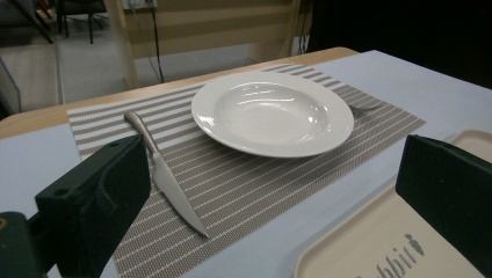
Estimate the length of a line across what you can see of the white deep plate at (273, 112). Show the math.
Actual size ~ 20.6 cm
Opposite edges: (192, 108), (353, 121)
Apparent size = sqrt((353 - 192)**2 + (121 - 108)**2) = 162 px
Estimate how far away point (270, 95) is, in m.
0.403
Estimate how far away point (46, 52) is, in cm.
233.0
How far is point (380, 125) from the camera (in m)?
0.380
